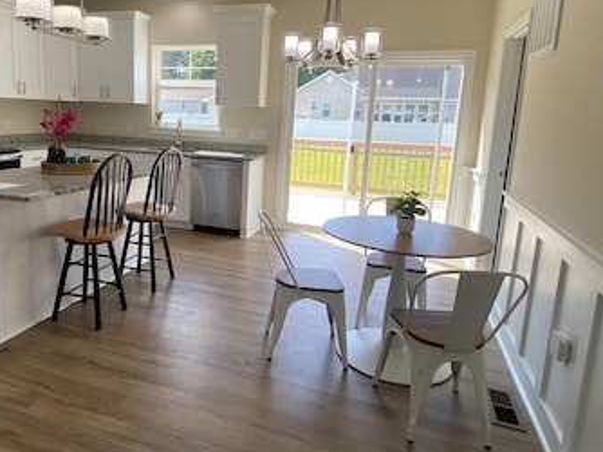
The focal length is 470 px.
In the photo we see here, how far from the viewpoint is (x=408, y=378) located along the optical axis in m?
2.83

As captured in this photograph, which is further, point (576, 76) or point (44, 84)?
point (44, 84)

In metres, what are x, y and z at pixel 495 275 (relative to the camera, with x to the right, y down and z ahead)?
(0.79, 0.20, 2.23)

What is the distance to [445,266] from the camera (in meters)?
5.08

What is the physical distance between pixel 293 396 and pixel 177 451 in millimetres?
702

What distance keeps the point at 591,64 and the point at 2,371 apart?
3.23 metres

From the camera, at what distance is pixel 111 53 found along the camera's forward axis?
17.8 feet

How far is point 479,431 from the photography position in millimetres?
2489

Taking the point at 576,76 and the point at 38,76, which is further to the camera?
the point at 38,76

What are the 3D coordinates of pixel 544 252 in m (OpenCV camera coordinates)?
(1.19, 0.12, 2.71)

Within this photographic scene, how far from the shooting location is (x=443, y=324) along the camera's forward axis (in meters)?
2.51

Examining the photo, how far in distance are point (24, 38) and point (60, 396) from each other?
4536mm

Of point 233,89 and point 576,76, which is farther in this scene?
point 233,89

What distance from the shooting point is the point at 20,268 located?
2.69 meters

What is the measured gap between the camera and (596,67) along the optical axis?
2221 mm

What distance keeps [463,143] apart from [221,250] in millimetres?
2788

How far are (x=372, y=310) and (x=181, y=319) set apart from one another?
1437mm

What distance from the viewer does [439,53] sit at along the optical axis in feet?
16.8

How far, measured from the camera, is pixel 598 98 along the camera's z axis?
86.0 inches

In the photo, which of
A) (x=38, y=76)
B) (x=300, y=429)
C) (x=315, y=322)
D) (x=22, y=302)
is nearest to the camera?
(x=300, y=429)

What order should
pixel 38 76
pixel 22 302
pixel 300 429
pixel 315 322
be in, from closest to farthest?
pixel 300 429, pixel 22 302, pixel 315 322, pixel 38 76

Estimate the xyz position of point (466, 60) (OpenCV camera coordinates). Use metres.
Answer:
(1.61, -1.71, 5.13)

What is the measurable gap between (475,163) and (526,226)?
2348 millimetres
